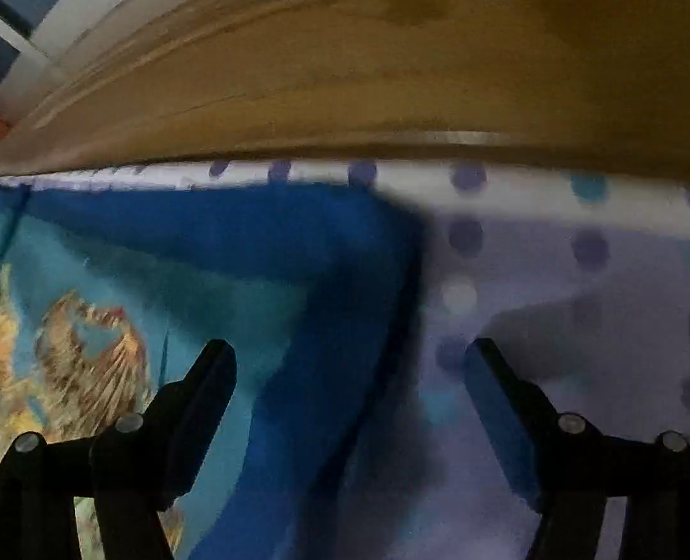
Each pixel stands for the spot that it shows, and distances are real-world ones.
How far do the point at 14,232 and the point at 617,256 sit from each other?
0.546 metres

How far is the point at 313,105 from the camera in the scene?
0.465ft

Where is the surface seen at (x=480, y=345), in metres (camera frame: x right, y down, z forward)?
(0.034, 0.017, 0.094)

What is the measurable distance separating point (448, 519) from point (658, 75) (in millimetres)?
135

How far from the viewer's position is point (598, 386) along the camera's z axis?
80mm

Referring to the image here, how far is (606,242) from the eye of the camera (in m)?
0.088

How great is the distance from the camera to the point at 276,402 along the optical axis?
125mm

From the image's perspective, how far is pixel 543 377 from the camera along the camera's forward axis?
8.9 cm

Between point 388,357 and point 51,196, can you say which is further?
point 51,196

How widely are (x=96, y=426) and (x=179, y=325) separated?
3.45 inches

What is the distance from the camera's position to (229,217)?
15.9 centimetres

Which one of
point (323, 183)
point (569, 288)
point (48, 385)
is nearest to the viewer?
point (569, 288)

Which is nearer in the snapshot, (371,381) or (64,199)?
(371,381)

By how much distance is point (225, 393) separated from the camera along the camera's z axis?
0.341 feet

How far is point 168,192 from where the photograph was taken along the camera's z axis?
19.1 cm

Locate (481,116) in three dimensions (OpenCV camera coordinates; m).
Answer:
(0.045, -0.053, 0.114)

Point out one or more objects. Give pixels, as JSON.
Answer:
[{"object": "wooden window ledge", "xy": [464, 57]}]

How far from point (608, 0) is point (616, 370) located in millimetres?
94
